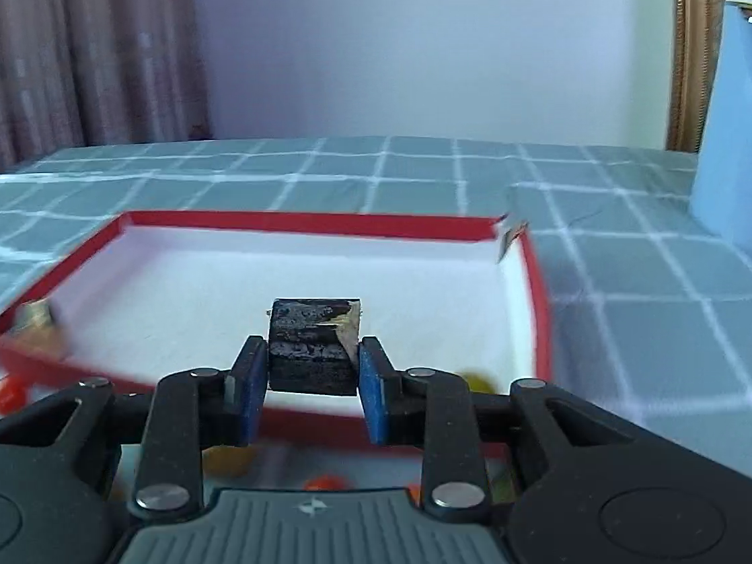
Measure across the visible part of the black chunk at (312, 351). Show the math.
Real span ≈ 2.5 cm
Endpoints: (311, 393), (315, 299)
Span in pixels = √((315 − 311)² + (393 − 299)²) = 94 px
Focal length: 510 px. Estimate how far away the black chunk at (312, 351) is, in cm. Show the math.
Distance from the camera = focal length × real span / span in pixels = 510 × 2.5 / 94 = 13.6 cm
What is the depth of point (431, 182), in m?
0.517
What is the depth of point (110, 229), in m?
0.397
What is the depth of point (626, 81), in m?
0.886
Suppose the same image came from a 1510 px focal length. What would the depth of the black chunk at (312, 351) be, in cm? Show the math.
Distance from the camera = focal length × real span / span in pixels = 1510 × 2.5 / 94 = 40.2 cm
